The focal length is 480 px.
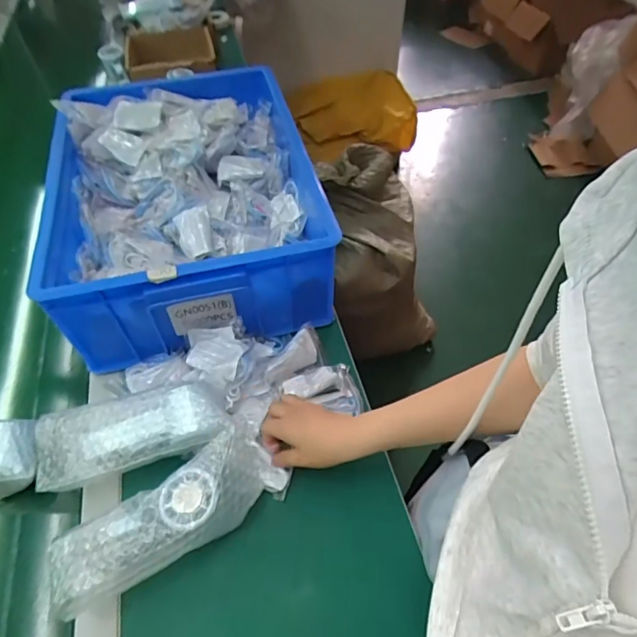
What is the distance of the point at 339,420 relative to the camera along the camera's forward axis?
494 millimetres

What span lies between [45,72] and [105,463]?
1009 millimetres

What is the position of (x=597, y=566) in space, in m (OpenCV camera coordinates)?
(0.112, 0.099, 0.193)

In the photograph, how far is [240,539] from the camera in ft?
1.625

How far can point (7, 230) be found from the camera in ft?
4.175

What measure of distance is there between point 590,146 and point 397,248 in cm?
162.0

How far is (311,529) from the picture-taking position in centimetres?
50.9

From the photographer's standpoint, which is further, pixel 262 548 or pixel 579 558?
pixel 262 548

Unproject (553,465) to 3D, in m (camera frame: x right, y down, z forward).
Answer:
(0.109, 0.068, 0.223)

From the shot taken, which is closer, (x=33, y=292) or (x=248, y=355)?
(x=33, y=292)

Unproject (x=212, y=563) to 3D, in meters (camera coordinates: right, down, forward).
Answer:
(-0.106, 0.246, 0.483)

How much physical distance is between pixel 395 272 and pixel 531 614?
988 mm

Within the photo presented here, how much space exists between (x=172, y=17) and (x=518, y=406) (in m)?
1.101

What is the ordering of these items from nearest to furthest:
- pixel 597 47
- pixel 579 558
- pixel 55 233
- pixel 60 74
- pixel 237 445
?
pixel 579 558
pixel 237 445
pixel 55 233
pixel 60 74
pixel 597 47

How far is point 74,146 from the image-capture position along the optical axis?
2.261ft

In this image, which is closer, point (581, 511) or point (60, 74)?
point (581, 511)

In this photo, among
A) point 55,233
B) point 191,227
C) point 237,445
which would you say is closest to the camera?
point 237,445

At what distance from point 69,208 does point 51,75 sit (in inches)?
27.29

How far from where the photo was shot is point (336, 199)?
3.778 ft

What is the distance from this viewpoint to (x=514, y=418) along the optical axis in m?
0.413

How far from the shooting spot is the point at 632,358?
0.618 ft

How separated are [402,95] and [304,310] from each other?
4.834 feet

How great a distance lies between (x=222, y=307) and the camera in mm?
591
